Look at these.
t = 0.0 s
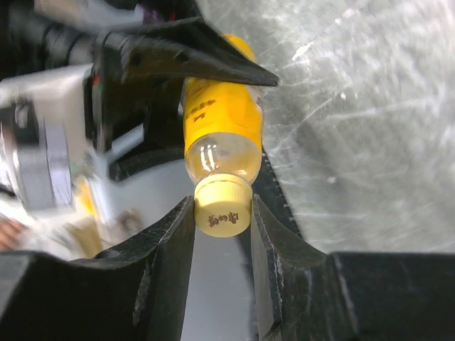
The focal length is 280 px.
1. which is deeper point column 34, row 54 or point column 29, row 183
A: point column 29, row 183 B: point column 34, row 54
B
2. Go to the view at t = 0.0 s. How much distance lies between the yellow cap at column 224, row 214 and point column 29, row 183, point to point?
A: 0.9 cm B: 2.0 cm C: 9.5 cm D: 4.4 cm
C
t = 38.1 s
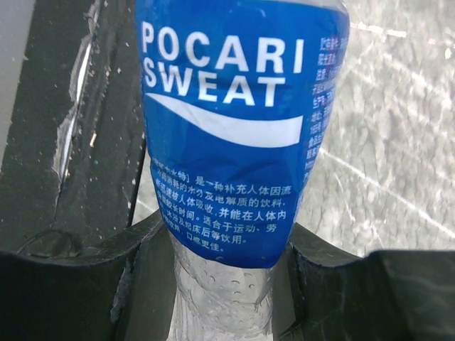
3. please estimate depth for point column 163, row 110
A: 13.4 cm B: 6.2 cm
B
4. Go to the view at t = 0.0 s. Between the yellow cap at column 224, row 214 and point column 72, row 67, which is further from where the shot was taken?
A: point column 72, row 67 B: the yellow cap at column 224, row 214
A
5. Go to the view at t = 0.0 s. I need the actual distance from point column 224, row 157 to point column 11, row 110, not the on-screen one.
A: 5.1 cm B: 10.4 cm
B
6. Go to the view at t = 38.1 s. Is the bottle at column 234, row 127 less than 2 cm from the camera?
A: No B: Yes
A
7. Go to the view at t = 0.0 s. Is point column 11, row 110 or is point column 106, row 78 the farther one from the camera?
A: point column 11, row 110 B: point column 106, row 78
B
